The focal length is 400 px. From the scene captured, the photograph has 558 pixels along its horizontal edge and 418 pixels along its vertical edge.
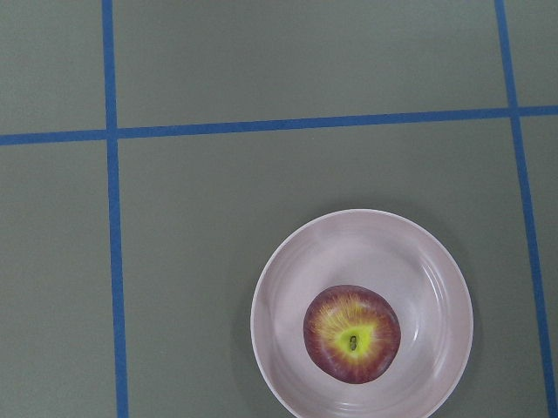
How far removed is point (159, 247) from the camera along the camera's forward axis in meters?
0.39

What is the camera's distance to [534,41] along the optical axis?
42.6cm

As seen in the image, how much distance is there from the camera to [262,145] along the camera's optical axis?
40.0 centimetres

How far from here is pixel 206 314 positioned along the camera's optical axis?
0.38 metres

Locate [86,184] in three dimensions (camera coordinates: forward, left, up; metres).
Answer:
(0.387, 0.184, 0.025)

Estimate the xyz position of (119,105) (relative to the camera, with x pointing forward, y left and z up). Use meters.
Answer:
(0.396, 0.156, 0.103)

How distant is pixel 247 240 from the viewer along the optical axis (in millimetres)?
390

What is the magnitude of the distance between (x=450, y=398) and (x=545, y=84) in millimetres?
334

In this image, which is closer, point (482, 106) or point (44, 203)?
point (44, 203)

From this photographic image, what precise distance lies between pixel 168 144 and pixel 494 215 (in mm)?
331

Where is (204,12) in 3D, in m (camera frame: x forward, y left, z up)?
(0.410, 0.076, 0.201)

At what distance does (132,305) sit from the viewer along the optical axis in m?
0.38

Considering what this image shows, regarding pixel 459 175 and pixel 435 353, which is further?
pixel 459 175

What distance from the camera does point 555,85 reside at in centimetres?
42.3

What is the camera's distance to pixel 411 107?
1.352 ft

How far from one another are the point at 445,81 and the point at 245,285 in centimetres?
29.0

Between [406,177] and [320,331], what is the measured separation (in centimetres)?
18.2

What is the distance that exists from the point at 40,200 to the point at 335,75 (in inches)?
12.28

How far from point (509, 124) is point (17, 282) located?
50.7 cm

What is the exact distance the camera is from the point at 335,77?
16.17 inches
